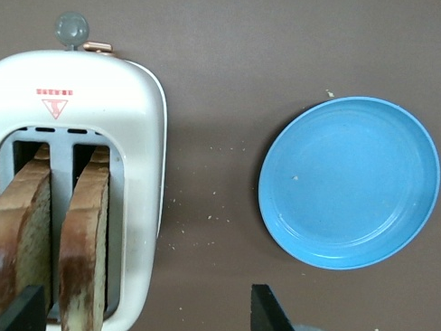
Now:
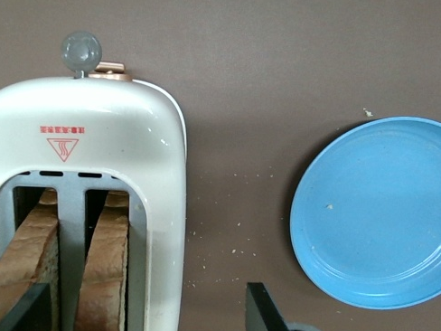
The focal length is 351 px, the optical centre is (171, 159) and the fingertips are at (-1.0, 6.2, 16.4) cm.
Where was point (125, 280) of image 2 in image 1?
[105, 220]
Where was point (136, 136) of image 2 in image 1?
[117, 98]
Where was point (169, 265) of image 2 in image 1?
[143, 209]
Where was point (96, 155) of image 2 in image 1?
[82, 113]
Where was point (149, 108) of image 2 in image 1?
[128, 75]
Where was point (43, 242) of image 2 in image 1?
[37, 183]
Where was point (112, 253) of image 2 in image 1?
[93, 190]
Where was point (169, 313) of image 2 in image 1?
[143, 251]
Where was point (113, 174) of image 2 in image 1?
[96, 130]
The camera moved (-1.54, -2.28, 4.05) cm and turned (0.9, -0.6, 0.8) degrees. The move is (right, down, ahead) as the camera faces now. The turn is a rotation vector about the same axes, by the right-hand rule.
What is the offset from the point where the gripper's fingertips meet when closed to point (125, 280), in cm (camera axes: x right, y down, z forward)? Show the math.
In image 1: (105, 220)
Lens distortion: small
Without the rotation = (105, 220) rotated by (-0.9, 0.6, -0.8) degrees = (110, 226)
Shift in y = 226 - 280 = -54 px
Pixels from centre = 226 - 159 = 67 px
Depth = (focal length * move down - pixels from centre * move ahead) / shift = (351 * (-2.28) - 67 * 4.05) / (-54) = (-800.28 - 271.35) / (-54) = -1071.63 / (-54) = 19.8 cm
Right of the camera = (x - centre x) * depth / focal length = (125 - 171) * 19.8 / 351 = -2.6 cm
Down from the camera = (y - centre y) * depth / focal length = (280 - 159) * 19.8 / 351 = 6.8 cm
From the fingertips = (right, down, depth) - fingertips = (-2.6, 6.8, 19.8) - (-1.0, 6.2, 16.4) = (-1.6, 0.6, 3.4) cm
Between the fingers? no
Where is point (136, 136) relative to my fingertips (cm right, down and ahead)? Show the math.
In image 1: (117, 98)
Lens distortion: small
Without the rotation = (117, 98) rotated by (-0.9, 0.6, -0.8) degrees = (120, 104)
Shift in y = 104 - 136 = -32 px
Pixels from centre = 104 - 159 = -55 px
Depth = (focal length * move down - pixels from centre * move ahead) / shift = (351 * (-2.28) - (-55) * 4.05) / (-32) = (-800.28 - (-222.75)) / (-32) = -577.53 / (-32) = 18.0 cm
Right of the camera = (x - centre x) * depth / focal length = (136 - 171) * 18.0 / 351 = -1.8 cm
Down from the camera = (y - centre y) * depth / focal length = (136 - 159) * 18.0 / 351 = -1.2 cm
From the fingertips = (right, down, depth) - fingertips = (-1.8, -1.2, 18.0) - (-1.0, 6.2, 16.4) = (-0.8, -7.4, 1.6) cm
Between the fingers? no
